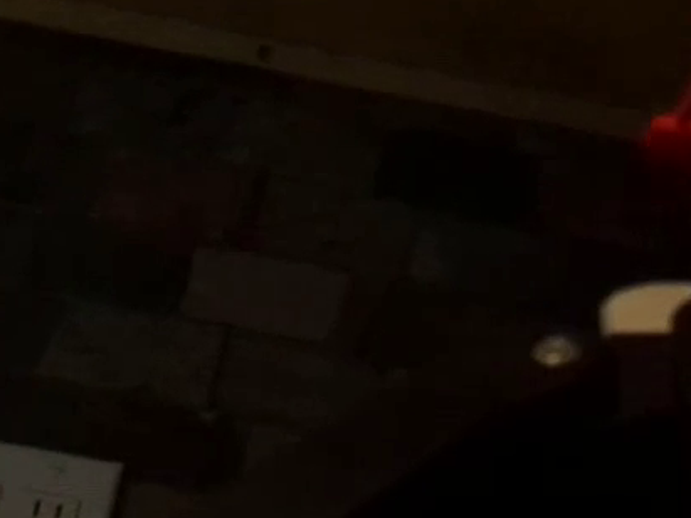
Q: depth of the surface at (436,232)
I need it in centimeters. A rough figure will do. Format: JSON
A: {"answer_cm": 76}
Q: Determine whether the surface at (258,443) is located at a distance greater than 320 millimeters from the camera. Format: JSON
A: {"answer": true}
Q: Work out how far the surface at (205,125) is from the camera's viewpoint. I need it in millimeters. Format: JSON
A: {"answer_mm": 786}
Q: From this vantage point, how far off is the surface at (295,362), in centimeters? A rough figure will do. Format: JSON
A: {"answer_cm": 75}
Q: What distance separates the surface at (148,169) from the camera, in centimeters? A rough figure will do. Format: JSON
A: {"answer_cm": 78}
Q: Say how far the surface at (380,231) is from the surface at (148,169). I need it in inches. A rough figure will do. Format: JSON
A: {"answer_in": 6}
